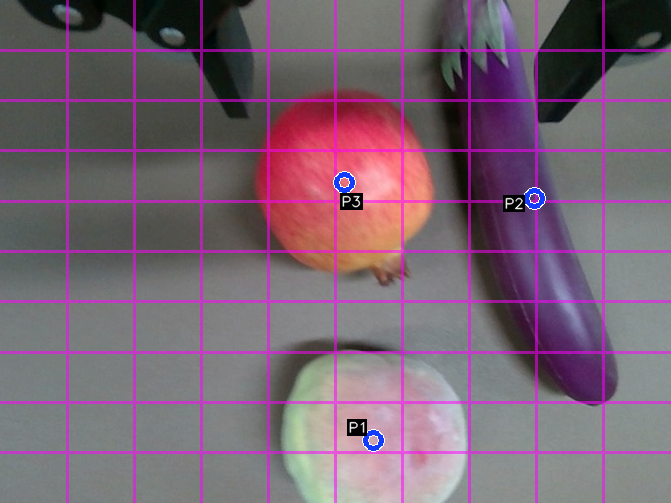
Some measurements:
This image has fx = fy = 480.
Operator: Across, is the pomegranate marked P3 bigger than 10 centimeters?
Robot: nope
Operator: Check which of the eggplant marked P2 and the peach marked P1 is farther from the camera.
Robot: the eggplant
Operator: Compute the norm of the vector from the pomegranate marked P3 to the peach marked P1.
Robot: about 9.6 centimeters
